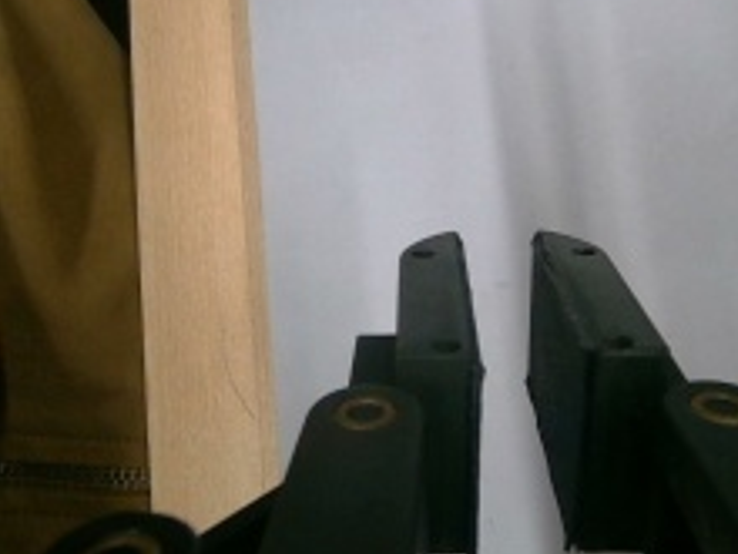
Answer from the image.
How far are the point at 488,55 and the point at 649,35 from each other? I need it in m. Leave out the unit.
0.041

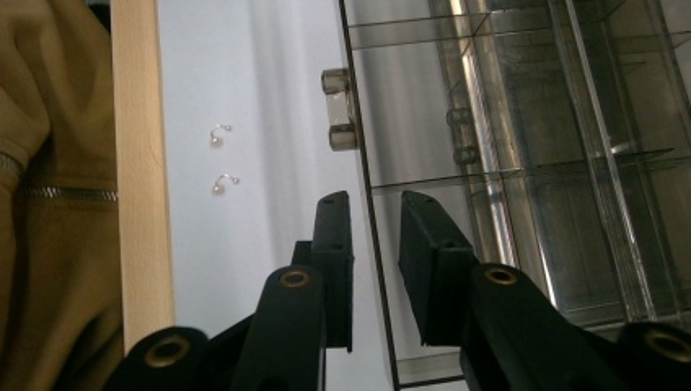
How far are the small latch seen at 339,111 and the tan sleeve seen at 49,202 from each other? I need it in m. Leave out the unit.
0.209

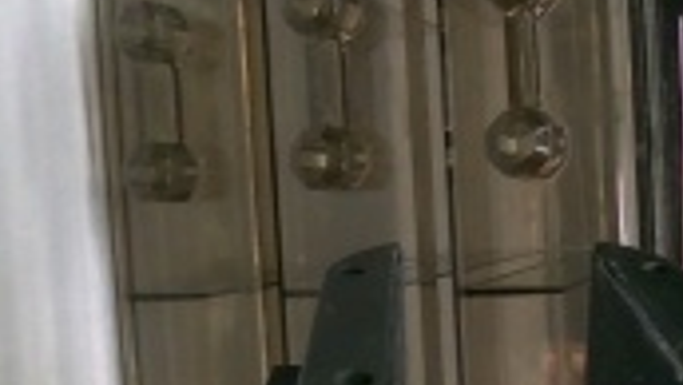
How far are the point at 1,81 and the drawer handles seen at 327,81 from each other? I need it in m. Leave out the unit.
0.057

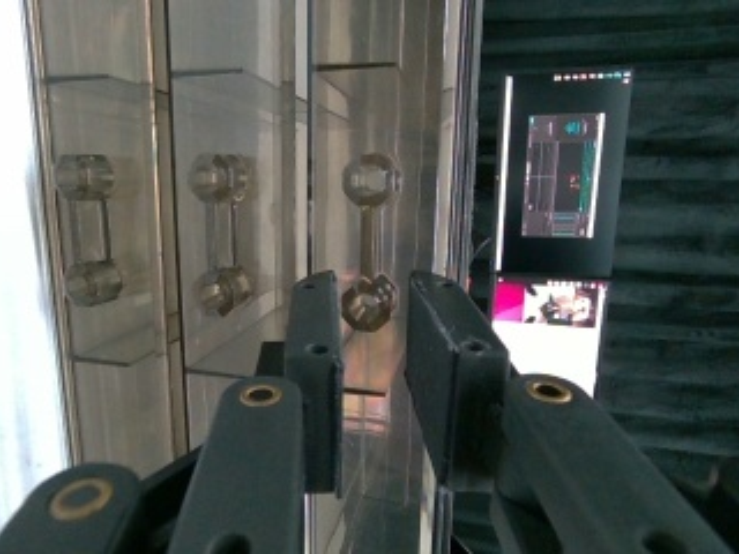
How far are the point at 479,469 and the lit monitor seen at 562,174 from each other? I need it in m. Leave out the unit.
1.547

